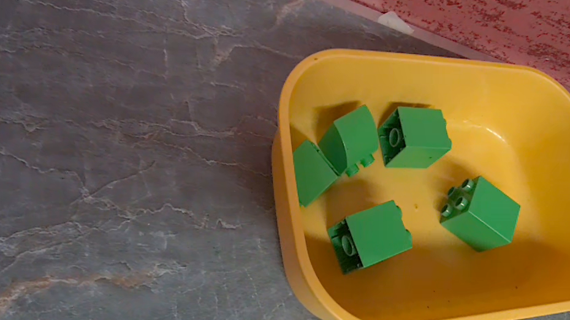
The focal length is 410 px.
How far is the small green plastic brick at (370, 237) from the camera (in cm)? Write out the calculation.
True size ≈ 3.1 cm
Edge pixels: (360, 212), (380, 261)
Size in the image = sqrt((380 - 360)^2 + (261 - 212)^2) = 53 px
Distance from the camera = focal length * true size / size in the image = 410 * 3.1 / 53 = 24.0 cm
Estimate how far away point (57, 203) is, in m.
0.246
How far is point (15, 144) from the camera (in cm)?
25.0
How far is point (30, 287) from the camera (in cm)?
22.8
